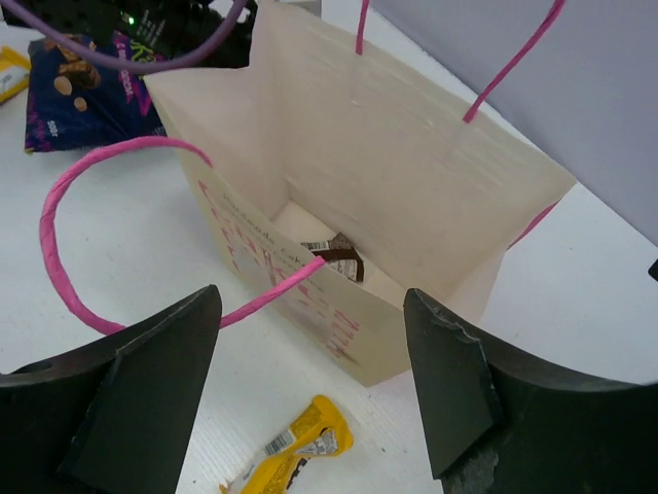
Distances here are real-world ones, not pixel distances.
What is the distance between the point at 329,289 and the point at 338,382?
22.3 cm

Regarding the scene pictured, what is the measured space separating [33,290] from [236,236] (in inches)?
11.94

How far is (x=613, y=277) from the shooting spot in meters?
0.464

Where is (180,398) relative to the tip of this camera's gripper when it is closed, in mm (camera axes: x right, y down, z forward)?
(-35, 23, -39)

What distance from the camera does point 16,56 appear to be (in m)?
0.524

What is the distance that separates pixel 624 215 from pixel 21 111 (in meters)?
0.773

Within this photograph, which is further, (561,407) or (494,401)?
(494,401)

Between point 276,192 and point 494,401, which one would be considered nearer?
point 494,401

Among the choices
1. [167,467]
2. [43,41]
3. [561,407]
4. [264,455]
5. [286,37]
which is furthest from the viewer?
[43,41]

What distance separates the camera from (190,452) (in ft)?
1.284

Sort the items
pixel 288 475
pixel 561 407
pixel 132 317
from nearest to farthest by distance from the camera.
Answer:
pixel 561 407
pixel 288 475
pixel 132 317

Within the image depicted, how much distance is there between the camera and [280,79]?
0.944 feet

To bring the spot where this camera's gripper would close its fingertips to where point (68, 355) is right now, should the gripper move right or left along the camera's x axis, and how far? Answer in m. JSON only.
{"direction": "left", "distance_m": 0.049}

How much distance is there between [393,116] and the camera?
259 millimetres

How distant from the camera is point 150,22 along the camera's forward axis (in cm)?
33.4

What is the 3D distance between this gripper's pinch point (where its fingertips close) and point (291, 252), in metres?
0.075

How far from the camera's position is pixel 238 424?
0.401 m

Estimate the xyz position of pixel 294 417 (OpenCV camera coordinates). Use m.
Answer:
(-0.035, 0.165, 0.404)

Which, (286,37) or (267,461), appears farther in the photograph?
(267,461)

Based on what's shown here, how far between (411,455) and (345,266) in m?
0.199

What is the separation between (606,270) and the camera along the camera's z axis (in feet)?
1.531

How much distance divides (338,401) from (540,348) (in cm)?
22.6

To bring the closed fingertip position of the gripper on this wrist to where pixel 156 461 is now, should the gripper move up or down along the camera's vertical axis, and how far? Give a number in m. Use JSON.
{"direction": "down", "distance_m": 0.034}

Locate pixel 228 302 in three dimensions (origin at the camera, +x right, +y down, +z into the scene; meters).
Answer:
(-0.110, 0.053, 0.440)

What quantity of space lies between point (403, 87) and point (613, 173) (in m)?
0.370

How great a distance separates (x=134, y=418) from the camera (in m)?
0.085

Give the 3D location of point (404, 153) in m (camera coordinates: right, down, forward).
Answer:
(0.051, -0.068, 0.276)
